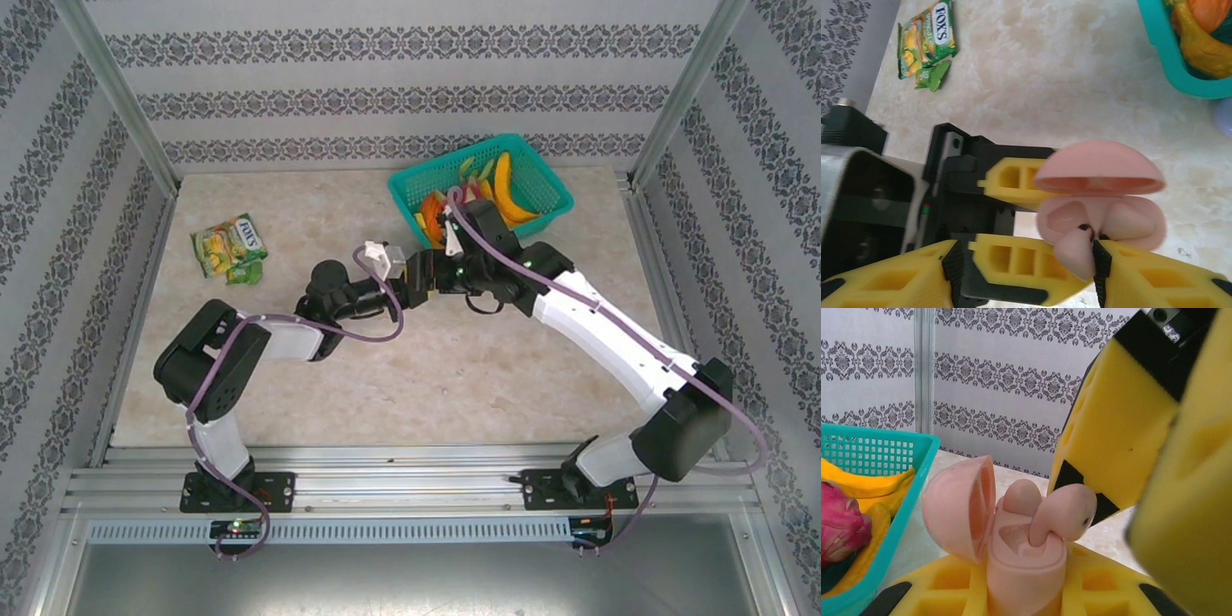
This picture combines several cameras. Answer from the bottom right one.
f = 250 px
The point at (1192, 362) sits 0.085m from the camera.
Along the camera's viewing axis, the pale pink charging case at (1026, 565) is 0.057m out.
Measured from the camera, the point at (841, 597) is 0.165m away.
The camera is separated from the point at (936, 481) by 0.065m.
The camera is separated from the point at (907, 471) by 0.415m.
The camera's distance to the point at (838, 536) comes out to 0.261m.
Comparing the point at (893, 490) with the point at (865, 319), the nearer to the camera is the point at (893, 490).
